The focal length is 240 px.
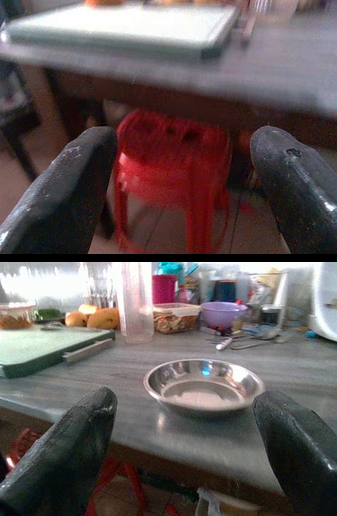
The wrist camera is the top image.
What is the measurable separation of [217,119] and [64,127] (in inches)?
12.63

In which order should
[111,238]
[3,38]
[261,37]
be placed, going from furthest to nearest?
[111,238], [3,38], [261,37]

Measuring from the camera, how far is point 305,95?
226mm

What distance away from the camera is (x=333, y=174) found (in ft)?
0.208

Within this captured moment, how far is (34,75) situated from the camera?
1.304 ft

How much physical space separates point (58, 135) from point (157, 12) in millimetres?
312

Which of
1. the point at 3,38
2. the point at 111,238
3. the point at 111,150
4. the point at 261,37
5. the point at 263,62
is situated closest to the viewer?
the point at 111,150

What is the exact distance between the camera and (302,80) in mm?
235

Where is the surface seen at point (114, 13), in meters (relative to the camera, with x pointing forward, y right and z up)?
(0.420, -0.098, 0.205)

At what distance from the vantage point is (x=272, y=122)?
0.273 metres

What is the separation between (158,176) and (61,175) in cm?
42.4

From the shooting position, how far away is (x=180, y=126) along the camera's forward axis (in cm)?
58.2

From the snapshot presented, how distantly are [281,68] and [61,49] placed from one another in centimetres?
29.9

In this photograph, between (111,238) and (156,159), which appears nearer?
(156,159)

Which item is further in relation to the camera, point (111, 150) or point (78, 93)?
point (78, 93)

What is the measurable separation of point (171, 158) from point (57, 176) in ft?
1.448

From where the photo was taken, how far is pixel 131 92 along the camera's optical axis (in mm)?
327

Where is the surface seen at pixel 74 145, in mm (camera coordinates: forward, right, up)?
(75, -30, -6)

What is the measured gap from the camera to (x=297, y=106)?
23.5 cm

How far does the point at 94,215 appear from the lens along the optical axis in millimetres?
75

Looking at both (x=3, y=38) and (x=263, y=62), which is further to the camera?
(x=3, y=38)

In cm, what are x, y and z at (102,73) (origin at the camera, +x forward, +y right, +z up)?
(30.8, -8.6, 7.1)

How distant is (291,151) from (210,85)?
193 mm
